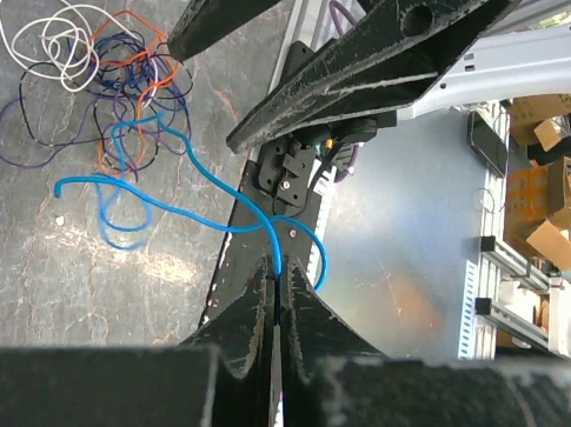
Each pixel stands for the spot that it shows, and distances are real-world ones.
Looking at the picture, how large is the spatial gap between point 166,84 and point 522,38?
1.063ft

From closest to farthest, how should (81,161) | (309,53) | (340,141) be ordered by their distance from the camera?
(81,161) < (340,141) < (309,53)

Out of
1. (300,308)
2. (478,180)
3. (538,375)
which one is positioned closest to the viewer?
(538,375)

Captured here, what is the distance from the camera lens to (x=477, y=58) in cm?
40.3

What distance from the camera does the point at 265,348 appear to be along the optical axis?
76 mm

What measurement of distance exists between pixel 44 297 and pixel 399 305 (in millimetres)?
454

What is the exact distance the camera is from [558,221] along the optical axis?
2.395 meters

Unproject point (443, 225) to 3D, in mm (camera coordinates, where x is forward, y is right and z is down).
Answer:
(744, 254, 19)

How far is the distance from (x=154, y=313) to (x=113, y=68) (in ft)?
0.721

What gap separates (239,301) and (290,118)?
0.085m

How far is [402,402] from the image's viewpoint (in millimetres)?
32

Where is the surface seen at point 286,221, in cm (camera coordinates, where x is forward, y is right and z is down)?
(51.3, 0.1, 0.9)

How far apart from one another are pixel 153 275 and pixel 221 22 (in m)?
0.284

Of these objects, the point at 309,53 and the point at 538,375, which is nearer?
the point at 538,375

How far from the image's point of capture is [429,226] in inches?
28.10

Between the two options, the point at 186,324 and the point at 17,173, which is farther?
the point at 186,324

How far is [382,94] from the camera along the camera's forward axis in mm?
182

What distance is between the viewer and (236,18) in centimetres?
17.9

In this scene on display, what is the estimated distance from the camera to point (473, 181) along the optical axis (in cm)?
83.0

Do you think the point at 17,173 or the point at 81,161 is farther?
the point at 81,161

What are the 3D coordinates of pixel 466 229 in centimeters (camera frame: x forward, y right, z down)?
(79.4, 31.2, 2.8)

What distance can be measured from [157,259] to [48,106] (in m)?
0.156

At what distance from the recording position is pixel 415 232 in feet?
2.252
